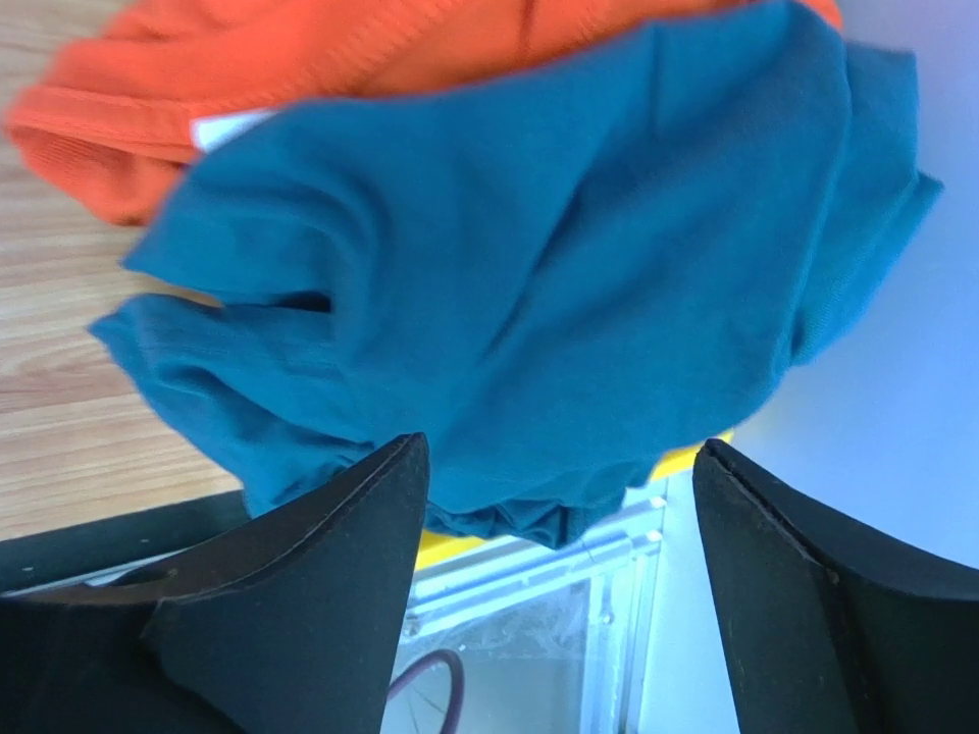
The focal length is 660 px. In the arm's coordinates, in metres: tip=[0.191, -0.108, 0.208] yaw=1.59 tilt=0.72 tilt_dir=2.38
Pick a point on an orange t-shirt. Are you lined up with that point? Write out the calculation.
Orange t-shirt: at (191, 59)
Where the gripper would land if lowered vertically: (453, 354)
Error right in the picture ≈ -0.052 m
Error up in the picture ≈ 0.083 m
Picture right, in the arm's axes = (cos(yaw), sin(yaw)) = (cos(1.59), sin(1.59)) = (-0.019, 1.000)
Picture up, in the arm's axes = (-sin(yaw), cos(yaw)) = (-1.000, -0.019)
Move = error right · picture right + error up · picture up = -0.052 · (-0.019, 1.000) + 0.083 · (-1.000, -0.019) = (-0.082, -0.054) m
Goal = tip + move = (0.191, -0.108) + (-0.082, -0.054) = (0.109, -0.162) m
Length of the move = √((-0.082)² + (-0.054)²) = 0.098 m
Lined up (within 0.02 m)? 0.098 ≥ 0.02, so no
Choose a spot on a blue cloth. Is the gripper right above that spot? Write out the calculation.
Blue cloth: at (531, 263)
Where the gripper would land if lowered vertically: (453, 354)
Error right in the picture ≈ 0.021 m
Error up in the picture ≈ 0.029 m
Picture right, in the arm's axes = (cos(yaw), sin(yaw)) = (cos(1.59), sin(1.59)) = (-0.019, 1.000)
Picture up, in the arm's axes = (-sin(yaw), cos(yaw)) = (-1.000, -0.019)
Move = error right · picture right + error up · picture up = 0.021 · (-0.019, 1.000) + 0.029 · (-1.000, -0.019) = (-0.029, 0.020) m
Goal = tip + move = (0.191, -0.108) + (-0.029, 0.020) = (0.162, -0.088) m
Length of the move = √((-0.029)² + 0.020²) = 0.035 m
Lined up (within 0.02 m)? 0.035 ≥ 0.02, so no
